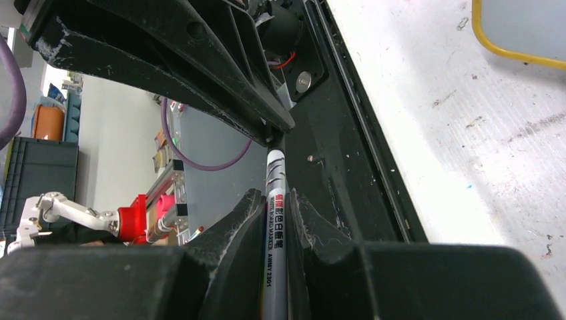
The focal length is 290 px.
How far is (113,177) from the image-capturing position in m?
2.100

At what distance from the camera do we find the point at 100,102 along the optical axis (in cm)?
232.6

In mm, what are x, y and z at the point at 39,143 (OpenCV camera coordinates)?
(-1569, -103, 1856)

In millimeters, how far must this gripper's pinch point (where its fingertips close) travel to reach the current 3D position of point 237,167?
394

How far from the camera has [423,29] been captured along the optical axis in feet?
0.921

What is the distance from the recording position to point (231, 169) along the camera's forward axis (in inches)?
21.65

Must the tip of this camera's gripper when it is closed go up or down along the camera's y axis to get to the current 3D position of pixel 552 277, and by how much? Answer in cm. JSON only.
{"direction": "down", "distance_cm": 6.1}

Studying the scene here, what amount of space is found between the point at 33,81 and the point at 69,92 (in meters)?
0.234

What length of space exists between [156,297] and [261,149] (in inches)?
17.79

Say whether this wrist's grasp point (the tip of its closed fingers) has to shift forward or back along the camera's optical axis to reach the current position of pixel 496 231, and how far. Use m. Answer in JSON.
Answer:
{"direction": "forward", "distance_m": 0.070}

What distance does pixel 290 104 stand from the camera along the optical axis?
429 mm

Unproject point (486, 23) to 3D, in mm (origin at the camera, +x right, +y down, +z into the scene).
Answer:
(171, -114, 238)

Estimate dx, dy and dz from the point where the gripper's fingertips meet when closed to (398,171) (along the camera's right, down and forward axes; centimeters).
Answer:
(12.1, -0.6, 13.9)

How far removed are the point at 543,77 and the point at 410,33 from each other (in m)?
0.124

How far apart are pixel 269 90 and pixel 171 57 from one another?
2.41 inches

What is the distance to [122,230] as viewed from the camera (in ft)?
2.782

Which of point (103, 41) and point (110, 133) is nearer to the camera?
point (103, 41)

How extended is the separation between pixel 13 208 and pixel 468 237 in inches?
85.41

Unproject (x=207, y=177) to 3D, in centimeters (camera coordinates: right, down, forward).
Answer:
(-15.8, 3.8, 62.8)

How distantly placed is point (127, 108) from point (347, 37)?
2499 millimetres

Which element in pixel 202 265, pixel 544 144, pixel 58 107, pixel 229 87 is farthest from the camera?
pixel 58 107

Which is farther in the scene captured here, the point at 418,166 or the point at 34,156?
the point at 34,156

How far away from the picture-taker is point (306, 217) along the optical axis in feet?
0.322

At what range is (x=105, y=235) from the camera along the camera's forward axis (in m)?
0.837

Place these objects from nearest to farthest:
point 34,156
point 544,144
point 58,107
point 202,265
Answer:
point 202,265, point 544,144, point 34,156, point 58,107

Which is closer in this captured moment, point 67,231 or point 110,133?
point 67,231

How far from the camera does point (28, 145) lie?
1.812 meters
